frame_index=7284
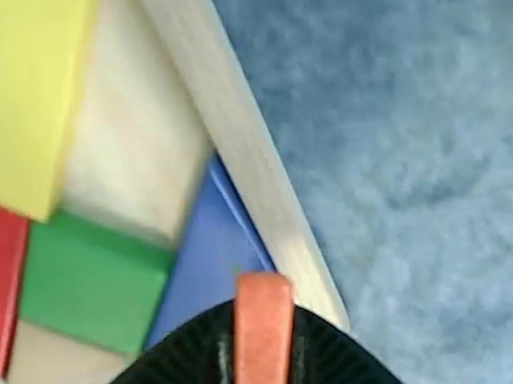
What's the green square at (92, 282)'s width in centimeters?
3.5
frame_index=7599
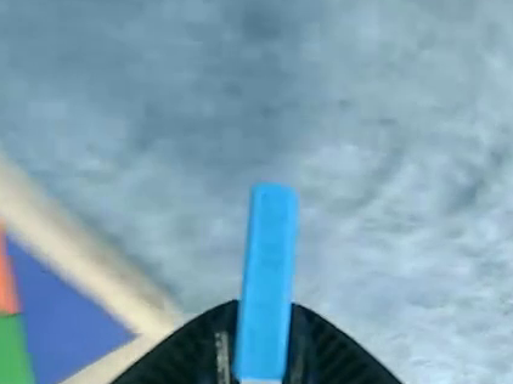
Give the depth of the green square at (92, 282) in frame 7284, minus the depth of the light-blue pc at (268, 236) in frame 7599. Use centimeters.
3.8
